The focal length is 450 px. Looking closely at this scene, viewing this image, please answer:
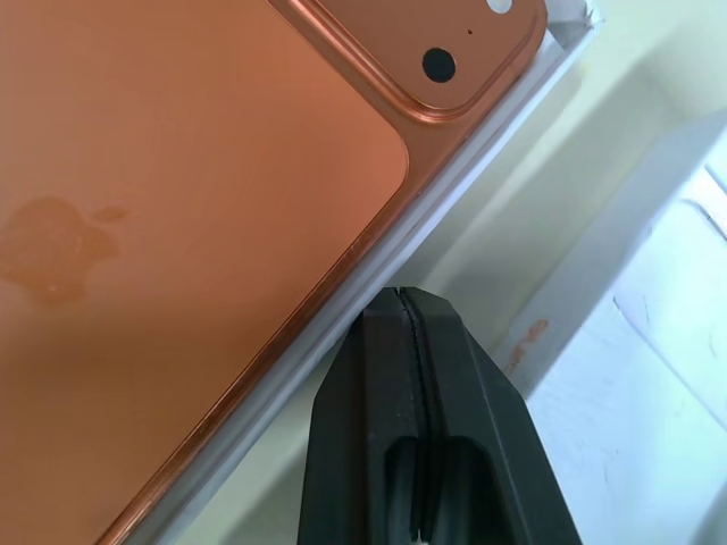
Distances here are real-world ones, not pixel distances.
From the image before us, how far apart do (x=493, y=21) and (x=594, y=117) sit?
0.157 ft

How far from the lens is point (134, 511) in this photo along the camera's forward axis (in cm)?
7.2

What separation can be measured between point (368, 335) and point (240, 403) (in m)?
0.025

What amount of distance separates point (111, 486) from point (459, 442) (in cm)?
5.6

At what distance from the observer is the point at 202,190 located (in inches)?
3.14

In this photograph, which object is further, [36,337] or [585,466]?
[585,466]

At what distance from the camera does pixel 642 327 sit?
0.360 ft

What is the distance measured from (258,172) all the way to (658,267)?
4.00 inches

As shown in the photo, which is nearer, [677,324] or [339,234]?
[339,234]

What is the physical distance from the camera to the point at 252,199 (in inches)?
3.19

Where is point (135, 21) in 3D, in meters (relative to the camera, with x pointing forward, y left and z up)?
(0.079, 0.040, 0.045)

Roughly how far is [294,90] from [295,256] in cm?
3.1

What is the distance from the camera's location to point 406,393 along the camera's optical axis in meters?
0.063

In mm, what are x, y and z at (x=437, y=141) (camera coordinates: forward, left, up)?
(87, -16, 25)

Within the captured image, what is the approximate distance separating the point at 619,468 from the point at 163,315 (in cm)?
10.6

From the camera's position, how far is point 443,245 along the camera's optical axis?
0.106 metres

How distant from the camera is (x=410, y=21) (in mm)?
87

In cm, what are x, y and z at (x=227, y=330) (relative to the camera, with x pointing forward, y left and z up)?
(7.9, 2.3, -1.0)

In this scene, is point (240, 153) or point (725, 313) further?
point (725, 313)

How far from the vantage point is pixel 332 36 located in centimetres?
8.5

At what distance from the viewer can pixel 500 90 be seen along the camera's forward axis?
0.089 m
